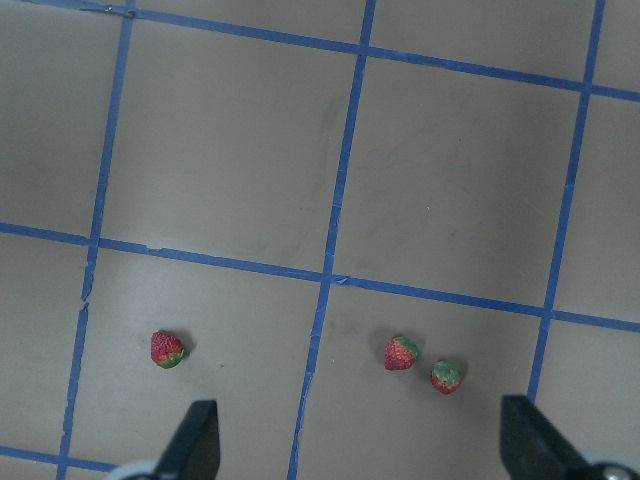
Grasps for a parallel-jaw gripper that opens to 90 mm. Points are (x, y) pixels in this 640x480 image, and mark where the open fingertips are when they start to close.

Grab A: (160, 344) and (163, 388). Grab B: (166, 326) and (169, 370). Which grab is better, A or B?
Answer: B

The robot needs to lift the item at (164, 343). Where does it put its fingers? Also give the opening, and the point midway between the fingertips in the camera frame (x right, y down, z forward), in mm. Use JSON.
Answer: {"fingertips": [[156, 374], [179, 323]], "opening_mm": 59, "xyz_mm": [-159, 112, 482]}

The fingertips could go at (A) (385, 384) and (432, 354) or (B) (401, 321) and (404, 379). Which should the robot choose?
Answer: B

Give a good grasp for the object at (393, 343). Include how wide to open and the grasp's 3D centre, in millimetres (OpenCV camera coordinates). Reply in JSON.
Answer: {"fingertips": [[374, 366], [422, 337]], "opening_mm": 59, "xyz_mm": [80, 115, 484]}

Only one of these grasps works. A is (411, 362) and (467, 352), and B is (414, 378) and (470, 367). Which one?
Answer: B

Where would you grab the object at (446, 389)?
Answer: [[423, 389], [463, 358]]

